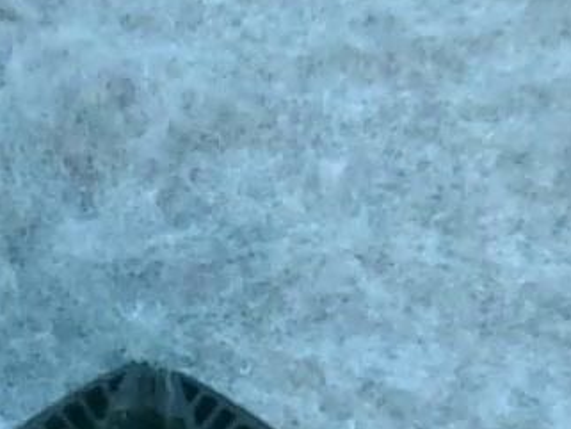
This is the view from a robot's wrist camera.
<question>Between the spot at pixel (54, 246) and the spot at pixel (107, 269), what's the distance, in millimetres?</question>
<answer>10</answer>
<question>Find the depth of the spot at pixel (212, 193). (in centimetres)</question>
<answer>13.3</answer>
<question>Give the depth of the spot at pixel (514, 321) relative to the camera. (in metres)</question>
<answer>0.131</answer>
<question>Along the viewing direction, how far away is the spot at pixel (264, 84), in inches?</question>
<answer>5.4</answer>
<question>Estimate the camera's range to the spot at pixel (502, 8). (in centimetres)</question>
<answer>13.9</answer>
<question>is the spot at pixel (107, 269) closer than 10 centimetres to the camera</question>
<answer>no</answer>
